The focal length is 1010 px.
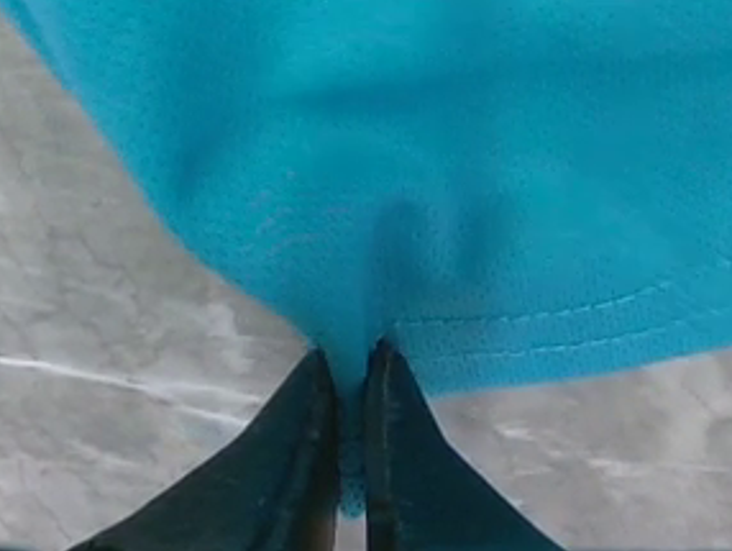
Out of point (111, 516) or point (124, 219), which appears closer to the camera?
point (124, 219)

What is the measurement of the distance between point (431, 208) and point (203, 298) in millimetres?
36

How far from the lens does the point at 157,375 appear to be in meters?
0.154

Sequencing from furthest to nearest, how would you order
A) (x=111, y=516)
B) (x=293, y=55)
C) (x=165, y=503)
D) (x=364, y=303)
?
(x=111, y=516) → (x=364, y=303) → (x=293, y=55) → (x=165, y=503)

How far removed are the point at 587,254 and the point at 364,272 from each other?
0.031 meters

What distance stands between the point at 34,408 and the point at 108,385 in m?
0.013

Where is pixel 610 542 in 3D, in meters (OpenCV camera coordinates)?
(0.044, 0.048, 0.182)

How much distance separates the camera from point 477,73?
124mm

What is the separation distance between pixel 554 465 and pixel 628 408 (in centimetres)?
1.7

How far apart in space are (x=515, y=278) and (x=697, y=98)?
0.035 metres

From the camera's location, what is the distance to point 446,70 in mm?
123

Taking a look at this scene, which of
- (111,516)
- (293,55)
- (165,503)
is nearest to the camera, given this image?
(165,503)

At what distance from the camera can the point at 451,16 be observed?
0.119 metres

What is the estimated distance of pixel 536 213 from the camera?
136mm

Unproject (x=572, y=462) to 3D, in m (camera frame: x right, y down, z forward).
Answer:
(0.035, 0.031, 0.169)

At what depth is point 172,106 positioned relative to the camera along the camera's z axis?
4.96 inches

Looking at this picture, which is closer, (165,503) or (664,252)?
(165,503)

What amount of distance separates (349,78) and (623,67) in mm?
34

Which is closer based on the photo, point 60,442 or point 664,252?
point 664,252

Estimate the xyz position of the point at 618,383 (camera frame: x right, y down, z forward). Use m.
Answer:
(0.040, 0.017, 0.159)

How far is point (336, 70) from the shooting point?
123 mm

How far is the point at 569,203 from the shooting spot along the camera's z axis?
13.5cm

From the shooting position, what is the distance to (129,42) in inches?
4.77
